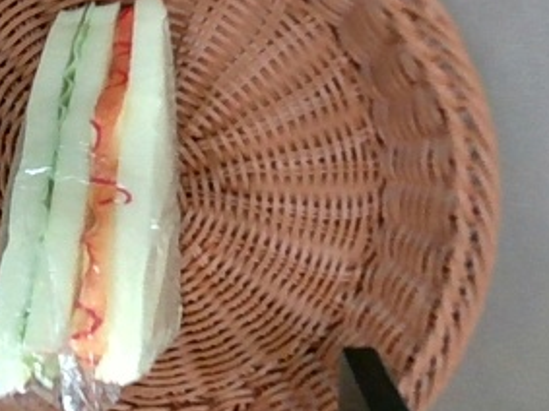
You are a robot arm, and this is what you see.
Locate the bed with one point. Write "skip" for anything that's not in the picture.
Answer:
skip
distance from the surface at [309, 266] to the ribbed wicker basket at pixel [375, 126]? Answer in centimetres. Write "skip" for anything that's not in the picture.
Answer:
6.9 centimeters.
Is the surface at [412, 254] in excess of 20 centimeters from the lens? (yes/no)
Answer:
Yes.
